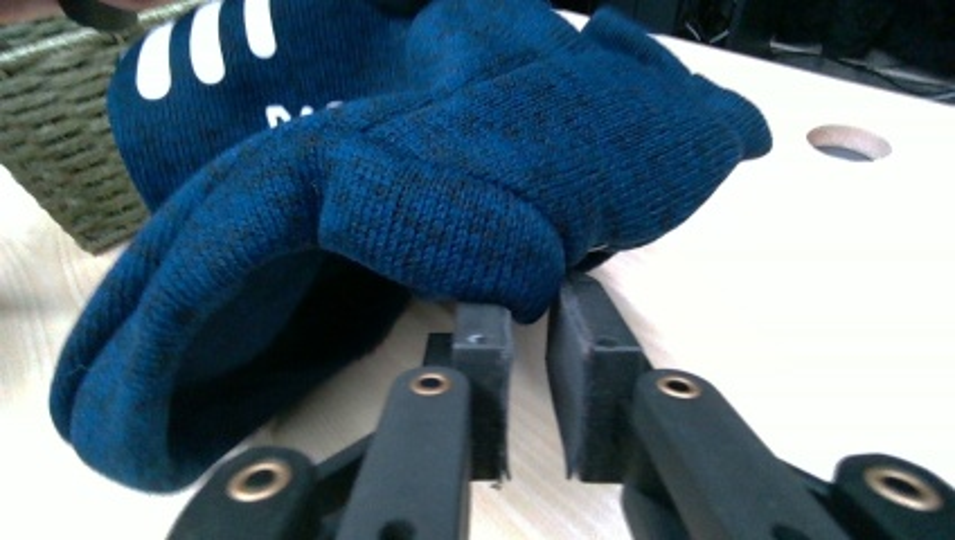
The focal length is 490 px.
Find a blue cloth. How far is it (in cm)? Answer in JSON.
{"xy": [548, 142], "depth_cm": 9.4}
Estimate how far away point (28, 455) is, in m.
0.227
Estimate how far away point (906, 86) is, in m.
1.583
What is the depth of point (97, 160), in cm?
30.4
